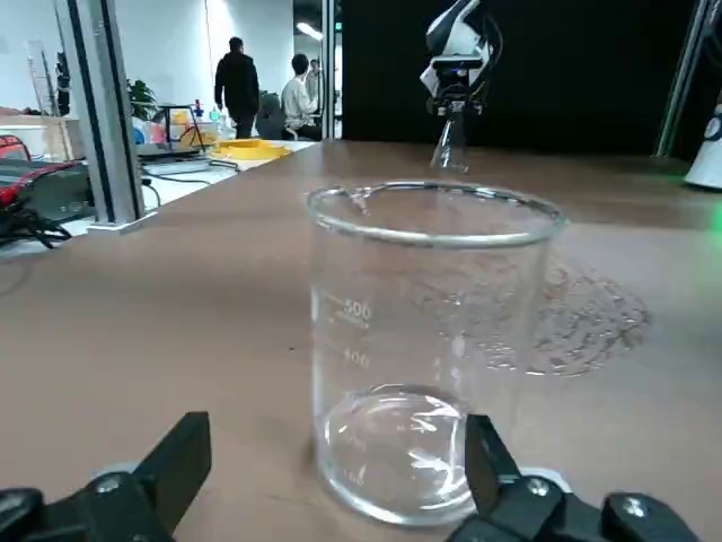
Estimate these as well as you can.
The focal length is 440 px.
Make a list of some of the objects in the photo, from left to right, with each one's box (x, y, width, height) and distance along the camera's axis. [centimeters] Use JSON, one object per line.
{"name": "cardboard box", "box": [0, 115, 86, 48], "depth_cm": 91.2}
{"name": "yellow plastic tray", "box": [212, 139, 79, 21], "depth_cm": 112.2}
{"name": "clear glass beaker", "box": [308, 181, 258, 344], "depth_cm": 16.6}

